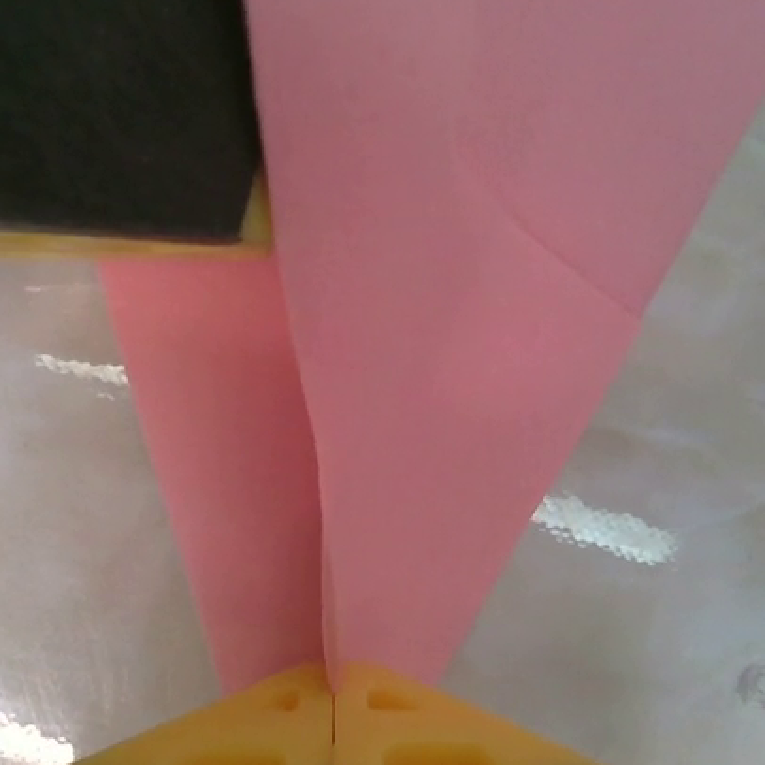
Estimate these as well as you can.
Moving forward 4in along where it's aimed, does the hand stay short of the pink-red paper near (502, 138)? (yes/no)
No.
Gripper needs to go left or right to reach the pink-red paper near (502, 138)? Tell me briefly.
Looks like right.
